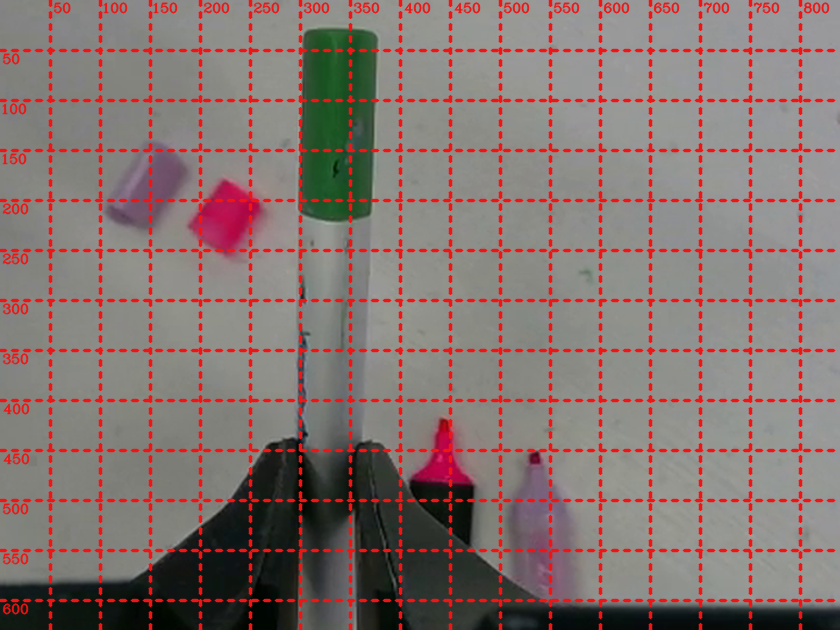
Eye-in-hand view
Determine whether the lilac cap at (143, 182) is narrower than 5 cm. yes
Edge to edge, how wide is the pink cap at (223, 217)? 2.8 cm
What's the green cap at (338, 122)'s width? 1.2 cm
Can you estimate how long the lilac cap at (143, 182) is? 4.4 cm
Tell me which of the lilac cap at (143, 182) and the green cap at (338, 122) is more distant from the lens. the lilac cap
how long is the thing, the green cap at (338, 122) 2.9 cm
